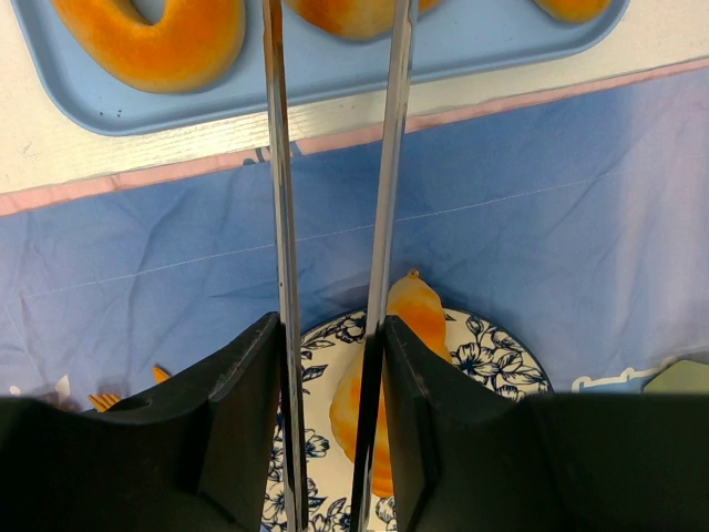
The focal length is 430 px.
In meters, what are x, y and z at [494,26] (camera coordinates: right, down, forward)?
(0.077, -0.131, 0.228)

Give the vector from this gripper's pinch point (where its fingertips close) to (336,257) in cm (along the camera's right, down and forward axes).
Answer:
(-0.3, -2.6, 11.3)

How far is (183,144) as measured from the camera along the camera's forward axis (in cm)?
24.1

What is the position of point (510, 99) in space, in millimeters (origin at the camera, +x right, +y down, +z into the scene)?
(90, -97, 241)

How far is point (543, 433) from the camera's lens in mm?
34

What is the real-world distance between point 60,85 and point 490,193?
0.796 ft

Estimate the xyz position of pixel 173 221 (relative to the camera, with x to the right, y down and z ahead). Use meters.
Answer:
(-0.103, -0.030, 0.252)

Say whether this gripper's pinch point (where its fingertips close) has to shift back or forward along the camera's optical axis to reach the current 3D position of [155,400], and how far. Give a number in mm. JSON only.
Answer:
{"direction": "back", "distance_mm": 74}

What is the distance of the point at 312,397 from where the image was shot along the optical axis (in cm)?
28.8

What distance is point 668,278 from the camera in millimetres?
279

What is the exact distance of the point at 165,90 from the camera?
21.0cm

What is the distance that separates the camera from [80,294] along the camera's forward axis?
0.861ft

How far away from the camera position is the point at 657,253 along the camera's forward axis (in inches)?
10.75

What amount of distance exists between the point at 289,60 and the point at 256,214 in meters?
0.09

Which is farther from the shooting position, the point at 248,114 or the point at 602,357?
the point at 602,357

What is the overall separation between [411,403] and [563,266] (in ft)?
0.76

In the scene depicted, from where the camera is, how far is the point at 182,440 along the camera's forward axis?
60 millimetres

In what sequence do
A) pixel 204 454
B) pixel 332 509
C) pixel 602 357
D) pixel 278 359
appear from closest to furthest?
pixel 204 454
pixel 278 359
pixel 602 357
pixel 332 509

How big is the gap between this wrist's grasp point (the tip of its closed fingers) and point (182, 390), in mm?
73

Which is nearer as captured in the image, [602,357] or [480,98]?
[480,98]

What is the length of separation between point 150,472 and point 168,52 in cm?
19.6

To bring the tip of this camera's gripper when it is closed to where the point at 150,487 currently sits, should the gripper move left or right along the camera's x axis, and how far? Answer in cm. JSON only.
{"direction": "left", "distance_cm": 2.1}

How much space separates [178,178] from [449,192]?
0.512ft

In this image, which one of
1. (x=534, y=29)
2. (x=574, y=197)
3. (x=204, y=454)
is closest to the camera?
(x=204, y=454)

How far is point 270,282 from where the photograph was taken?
10.48 inches

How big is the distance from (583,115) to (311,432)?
0.26 metres
